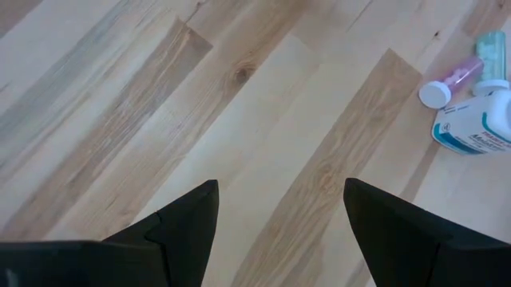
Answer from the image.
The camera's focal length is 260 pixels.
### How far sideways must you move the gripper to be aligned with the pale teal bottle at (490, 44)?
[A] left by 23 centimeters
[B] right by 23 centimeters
B

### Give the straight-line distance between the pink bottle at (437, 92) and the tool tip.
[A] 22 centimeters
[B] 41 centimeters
A

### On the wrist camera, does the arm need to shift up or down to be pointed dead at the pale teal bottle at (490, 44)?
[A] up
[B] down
A

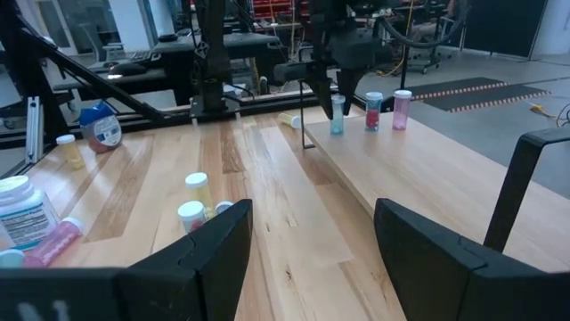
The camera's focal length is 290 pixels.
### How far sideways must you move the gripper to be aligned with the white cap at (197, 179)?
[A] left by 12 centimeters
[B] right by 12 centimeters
A

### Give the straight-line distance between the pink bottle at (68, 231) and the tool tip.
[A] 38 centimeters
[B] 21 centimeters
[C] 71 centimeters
A

